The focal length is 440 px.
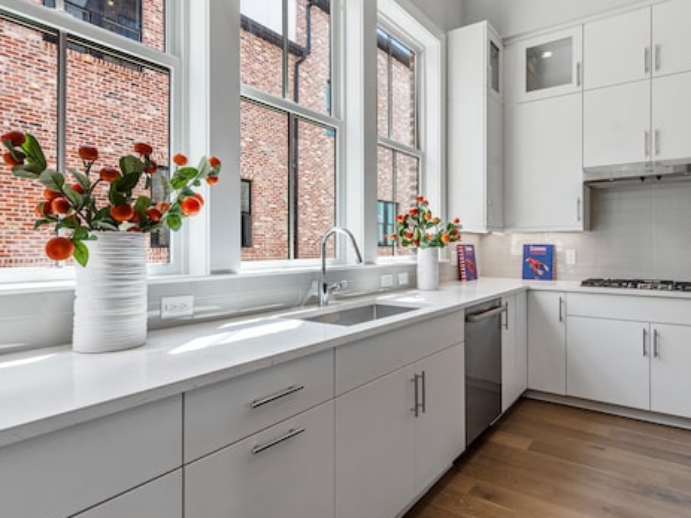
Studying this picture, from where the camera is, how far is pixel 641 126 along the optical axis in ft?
9.37

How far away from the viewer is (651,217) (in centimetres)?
309

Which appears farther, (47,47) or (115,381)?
(47,47)

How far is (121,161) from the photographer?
1.30 metres

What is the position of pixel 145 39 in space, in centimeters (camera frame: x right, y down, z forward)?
(-78, -87, 178)

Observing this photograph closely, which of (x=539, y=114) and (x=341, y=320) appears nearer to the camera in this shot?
(x=341, y=320)

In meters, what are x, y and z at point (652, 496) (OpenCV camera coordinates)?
(1.44, 1.11, 1.97)

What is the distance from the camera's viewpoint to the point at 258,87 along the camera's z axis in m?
2.18

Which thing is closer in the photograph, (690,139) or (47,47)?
(47,47)

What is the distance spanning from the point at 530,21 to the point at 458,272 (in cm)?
207

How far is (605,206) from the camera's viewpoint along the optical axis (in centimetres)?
328

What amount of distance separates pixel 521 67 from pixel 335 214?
2.06 m

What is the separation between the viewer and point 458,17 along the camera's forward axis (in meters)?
3.62

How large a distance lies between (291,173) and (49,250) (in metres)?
1.42

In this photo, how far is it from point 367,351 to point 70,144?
49.3 inches

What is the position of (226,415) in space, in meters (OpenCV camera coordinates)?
(-0.29, 0.39, 1.13)

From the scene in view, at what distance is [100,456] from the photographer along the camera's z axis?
0.90 meters

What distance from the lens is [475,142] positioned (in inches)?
130

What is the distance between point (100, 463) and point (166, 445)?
5.2 inches

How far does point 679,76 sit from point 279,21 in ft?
8.48

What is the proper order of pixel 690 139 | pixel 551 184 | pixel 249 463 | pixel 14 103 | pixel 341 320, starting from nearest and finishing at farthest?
pixel 249 463 → pixel 14 103 → pixel 341 320 → pixel 690 139 → pixel 551 184

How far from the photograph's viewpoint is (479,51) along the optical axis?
10.7ft

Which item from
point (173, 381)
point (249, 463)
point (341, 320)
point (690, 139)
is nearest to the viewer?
point (173, 381)
